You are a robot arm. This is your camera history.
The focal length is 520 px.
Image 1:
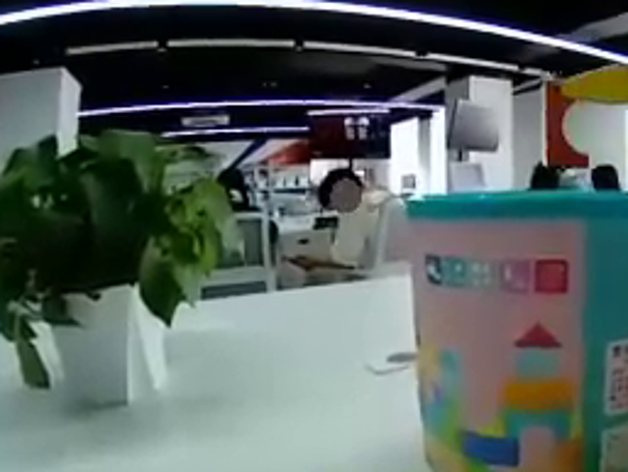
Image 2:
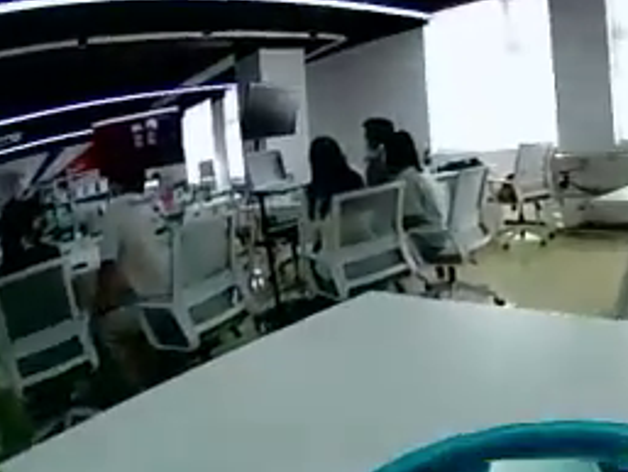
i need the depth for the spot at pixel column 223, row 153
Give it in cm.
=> 602.0 centimeters
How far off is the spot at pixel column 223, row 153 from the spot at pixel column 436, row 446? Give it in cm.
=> 600.0 centimeters
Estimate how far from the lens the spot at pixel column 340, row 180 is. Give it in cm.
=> 271.5 centimeters
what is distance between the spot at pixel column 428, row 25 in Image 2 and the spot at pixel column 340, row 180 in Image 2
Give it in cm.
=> 369.5 centimeters
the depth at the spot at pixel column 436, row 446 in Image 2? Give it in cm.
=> 23.1 centimeters
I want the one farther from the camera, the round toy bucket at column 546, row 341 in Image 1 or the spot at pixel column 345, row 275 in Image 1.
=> The spot at pixel column 345, row 275 in Image 1
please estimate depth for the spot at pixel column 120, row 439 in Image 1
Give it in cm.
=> 46.5 centimeters
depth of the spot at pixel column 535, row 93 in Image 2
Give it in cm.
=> 469.6 centimeters
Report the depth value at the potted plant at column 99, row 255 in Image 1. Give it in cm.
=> 48.9 centimeters
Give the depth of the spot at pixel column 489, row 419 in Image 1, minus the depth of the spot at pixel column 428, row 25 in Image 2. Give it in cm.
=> -525.8 centimeters
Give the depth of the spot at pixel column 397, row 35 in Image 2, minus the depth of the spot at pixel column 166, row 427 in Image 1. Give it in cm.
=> 519.3 centimeters
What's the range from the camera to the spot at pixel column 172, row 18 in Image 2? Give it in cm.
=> 495.3 centimeters
